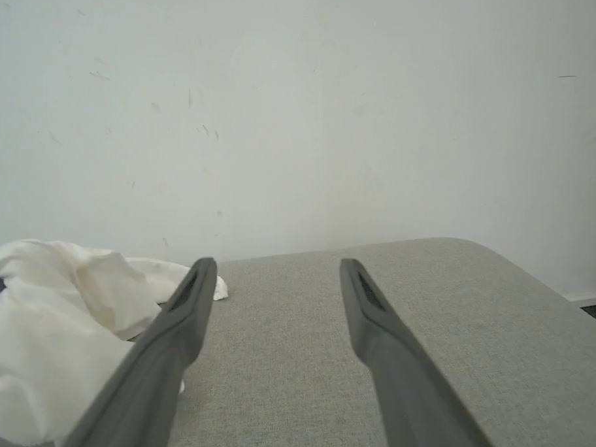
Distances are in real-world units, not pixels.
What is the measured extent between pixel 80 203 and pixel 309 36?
20.77 inches

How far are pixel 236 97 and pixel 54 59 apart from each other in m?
0.31

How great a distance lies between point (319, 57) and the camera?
21.27 inches

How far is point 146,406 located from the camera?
60 millimetres

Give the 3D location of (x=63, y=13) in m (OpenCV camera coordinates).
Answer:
(-0.373, -0.335, 0.480)

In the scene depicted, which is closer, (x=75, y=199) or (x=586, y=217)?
(x=75, y=199)

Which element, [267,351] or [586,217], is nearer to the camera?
[267,351]

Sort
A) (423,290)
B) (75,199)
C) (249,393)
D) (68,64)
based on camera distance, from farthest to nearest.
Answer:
1. (75,199)
2. (68,64)
3. (423,290)
4. (249,393)

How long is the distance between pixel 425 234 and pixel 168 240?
0.54 meters

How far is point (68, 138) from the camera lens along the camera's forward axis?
1.828 feet

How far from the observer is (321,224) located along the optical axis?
66.4cm

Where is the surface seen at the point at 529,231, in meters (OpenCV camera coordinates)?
(0.496, 0.016, 0.708)

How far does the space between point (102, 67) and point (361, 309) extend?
2.037 feet

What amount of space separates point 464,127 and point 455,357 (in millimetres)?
463

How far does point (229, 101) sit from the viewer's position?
1.821 ft

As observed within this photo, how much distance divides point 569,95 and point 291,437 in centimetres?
73.9

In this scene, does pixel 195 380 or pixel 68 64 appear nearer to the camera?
pixel 195 380

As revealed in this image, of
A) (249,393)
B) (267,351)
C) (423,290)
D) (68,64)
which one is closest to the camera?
(249,393)

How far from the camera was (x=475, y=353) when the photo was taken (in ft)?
0.98

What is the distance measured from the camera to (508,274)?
1.432ft

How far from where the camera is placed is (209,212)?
63.5cm

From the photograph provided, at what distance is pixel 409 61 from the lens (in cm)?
55.5

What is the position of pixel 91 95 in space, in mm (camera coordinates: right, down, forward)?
(-355, -221, 531)
